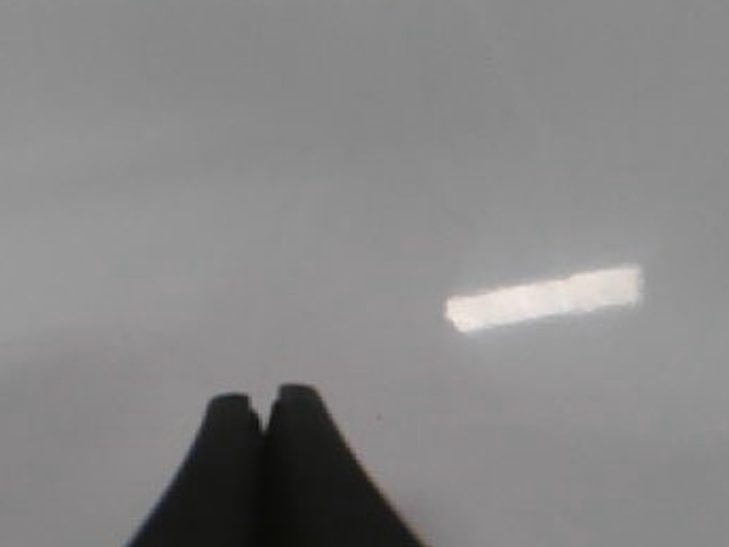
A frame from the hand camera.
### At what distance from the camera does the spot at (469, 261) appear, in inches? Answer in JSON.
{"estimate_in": 7.5}

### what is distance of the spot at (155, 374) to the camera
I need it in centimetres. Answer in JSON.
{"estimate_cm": 19.0}

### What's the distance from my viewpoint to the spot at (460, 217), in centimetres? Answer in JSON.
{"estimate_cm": 19.0}

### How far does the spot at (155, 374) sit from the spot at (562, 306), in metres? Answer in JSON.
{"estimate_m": 0.074}

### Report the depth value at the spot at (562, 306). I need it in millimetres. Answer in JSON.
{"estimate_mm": 192}

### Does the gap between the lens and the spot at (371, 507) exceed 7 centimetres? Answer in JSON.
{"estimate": true}

